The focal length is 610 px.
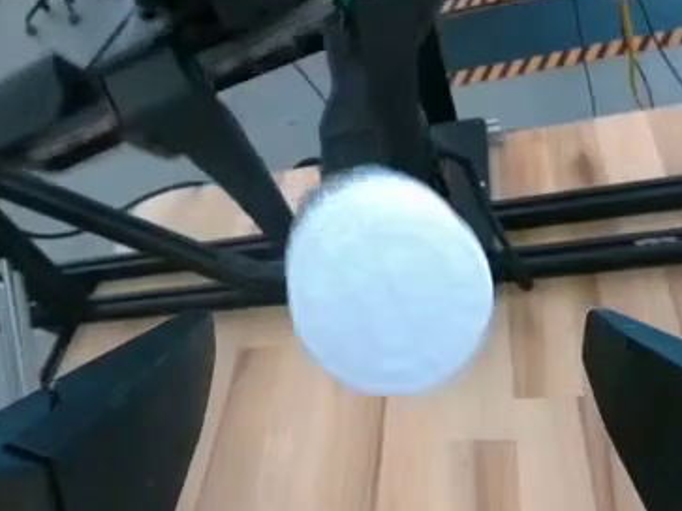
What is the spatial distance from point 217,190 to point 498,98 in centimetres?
150.9

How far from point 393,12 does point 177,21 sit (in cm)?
6.2

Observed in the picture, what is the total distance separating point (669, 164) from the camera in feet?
1.702

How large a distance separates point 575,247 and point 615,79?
1.642m

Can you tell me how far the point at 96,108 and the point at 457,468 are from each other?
1.103 ft

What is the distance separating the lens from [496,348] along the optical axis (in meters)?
0.461

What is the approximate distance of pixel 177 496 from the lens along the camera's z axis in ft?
0.305

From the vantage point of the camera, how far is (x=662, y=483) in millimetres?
86

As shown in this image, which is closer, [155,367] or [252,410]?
[155,367]

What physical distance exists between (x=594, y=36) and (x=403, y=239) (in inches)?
87.24

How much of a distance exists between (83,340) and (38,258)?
10.7cm

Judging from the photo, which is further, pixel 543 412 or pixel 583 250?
pixel 583 250

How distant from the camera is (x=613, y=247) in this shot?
0.469 meters

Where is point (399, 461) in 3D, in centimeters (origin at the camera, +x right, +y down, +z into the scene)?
(4.1, 14.3, 43.0)

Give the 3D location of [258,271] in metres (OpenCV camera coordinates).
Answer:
(-0.073, 0.014, 0.540)

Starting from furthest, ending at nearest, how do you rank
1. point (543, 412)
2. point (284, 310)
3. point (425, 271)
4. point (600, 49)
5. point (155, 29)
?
point (600, 49) > point (284, 310) > point (543, 412) > point (155, 29) > point (425, 271)

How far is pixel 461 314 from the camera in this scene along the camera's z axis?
12.8 centimetres

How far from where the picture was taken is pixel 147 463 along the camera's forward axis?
8.1 cm

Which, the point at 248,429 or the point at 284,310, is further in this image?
the point at 284,310

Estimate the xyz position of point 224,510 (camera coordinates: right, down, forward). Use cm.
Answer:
(-8.5, 18.5, 45.1)

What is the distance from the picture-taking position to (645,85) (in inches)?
73.02

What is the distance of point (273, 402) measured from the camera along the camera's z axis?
498mm

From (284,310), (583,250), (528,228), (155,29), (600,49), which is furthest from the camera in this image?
(600,49)
